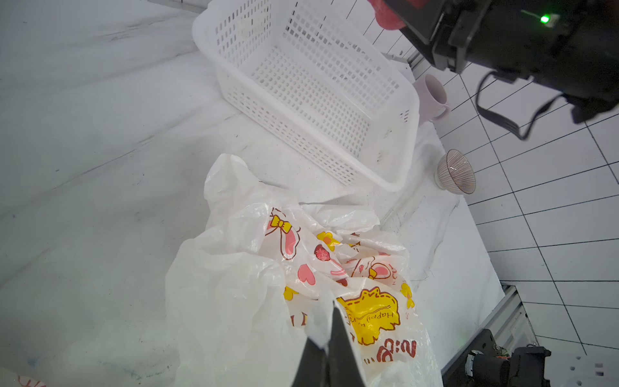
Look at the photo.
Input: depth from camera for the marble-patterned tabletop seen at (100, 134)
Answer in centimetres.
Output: 25.9 centimetres.
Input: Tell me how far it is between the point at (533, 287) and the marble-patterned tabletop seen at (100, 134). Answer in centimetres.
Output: Looks like 92.4 centimetres.
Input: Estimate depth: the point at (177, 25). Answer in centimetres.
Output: The camera is 34.6 centimetres from the point at (177, 25).
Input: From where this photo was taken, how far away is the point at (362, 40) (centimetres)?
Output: 42.6 centimetres.
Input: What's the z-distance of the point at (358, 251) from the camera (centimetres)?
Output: Around 34.6 centimetres.
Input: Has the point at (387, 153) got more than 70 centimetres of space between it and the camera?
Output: No.
